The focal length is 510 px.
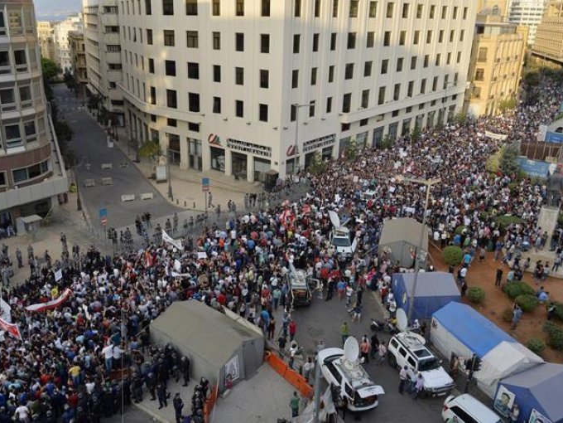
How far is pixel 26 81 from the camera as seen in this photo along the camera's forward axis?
110 feet

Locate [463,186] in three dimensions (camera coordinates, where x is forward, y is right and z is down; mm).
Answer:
(41036, 14139, -1972)

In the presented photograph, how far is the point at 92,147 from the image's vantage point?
6131 cm

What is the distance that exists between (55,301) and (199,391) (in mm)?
8848

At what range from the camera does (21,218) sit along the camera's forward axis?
111ft

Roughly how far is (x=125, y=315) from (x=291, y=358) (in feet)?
24.7

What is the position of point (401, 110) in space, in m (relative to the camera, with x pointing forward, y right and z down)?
(61.33, 14.10, -11.84)

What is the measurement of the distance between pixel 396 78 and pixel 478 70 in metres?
26.3

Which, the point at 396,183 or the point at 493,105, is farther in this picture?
the point at 493,105

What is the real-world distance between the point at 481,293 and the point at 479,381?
23.0 ft

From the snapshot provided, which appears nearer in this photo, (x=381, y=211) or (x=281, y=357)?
(x=281, y=357)

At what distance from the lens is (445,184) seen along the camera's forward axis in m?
41.1

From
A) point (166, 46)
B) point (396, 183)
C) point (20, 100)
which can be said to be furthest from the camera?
point (166, 46)

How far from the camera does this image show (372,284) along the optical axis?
27.4 meters

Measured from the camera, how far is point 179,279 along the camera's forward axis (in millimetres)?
25463

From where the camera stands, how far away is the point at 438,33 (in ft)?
209

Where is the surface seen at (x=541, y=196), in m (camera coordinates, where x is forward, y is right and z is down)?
(40.09, 19.60, -1.09)

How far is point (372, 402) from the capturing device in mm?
19155

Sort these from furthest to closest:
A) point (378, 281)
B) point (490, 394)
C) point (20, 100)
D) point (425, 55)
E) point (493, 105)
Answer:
point (493, 105) > point (425, 55) > point (20, 100) > point (378, 281) > point (490, 394)

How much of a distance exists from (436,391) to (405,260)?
10543 mm

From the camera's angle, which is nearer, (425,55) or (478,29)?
(425,55)

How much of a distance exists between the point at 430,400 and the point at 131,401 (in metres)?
11.6

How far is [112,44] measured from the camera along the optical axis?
6885 centimetres
